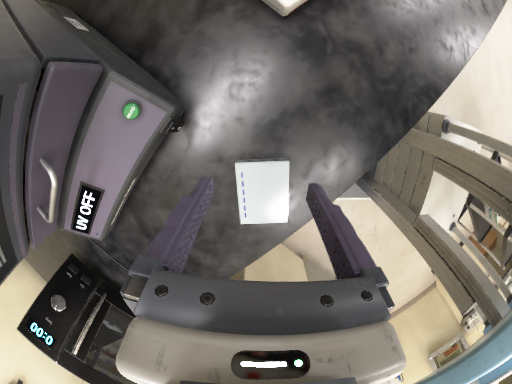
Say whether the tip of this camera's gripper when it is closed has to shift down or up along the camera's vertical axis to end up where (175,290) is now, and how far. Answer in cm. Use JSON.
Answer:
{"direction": "down", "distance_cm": 3.4}

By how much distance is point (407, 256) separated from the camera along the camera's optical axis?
5.059 ft

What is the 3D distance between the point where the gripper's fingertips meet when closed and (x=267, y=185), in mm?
99

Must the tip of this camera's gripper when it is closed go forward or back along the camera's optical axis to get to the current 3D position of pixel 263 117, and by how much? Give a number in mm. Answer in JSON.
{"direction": "forward", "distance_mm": 65}

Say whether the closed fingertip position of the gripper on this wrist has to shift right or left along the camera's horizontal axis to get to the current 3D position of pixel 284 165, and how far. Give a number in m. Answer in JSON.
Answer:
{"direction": "right", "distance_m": 0.033}

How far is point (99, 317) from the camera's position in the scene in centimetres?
30.2

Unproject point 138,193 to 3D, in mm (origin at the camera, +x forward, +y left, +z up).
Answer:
(282, 190, -2)

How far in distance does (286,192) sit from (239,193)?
0.212 ft

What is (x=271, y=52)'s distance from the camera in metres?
0.197

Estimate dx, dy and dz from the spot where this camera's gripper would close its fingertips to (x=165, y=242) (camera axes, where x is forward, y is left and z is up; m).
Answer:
(-0.082, 0.047, -0.027)

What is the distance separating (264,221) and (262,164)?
88 millimetres

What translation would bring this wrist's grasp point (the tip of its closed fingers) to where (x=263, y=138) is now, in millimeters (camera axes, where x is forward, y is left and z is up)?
(77, -5, 65)

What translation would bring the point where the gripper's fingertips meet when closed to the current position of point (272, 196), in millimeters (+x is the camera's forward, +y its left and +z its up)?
(105, -19, -9)

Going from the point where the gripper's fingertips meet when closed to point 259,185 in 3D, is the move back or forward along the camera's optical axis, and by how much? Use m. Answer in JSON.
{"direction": "forward", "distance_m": 0.098}

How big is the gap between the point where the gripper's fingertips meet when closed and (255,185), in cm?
9.9

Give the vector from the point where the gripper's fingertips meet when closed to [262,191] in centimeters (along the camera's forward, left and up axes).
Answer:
(10.2, -0.5, -0.2)

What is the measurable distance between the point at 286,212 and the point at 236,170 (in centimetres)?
9.5

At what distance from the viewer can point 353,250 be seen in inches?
3.47

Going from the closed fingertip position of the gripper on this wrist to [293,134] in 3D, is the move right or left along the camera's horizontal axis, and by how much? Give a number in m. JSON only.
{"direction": "right", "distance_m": 0.044}

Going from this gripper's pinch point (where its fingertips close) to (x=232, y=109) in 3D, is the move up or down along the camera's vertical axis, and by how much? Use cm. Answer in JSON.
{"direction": "up", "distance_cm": 9.9}
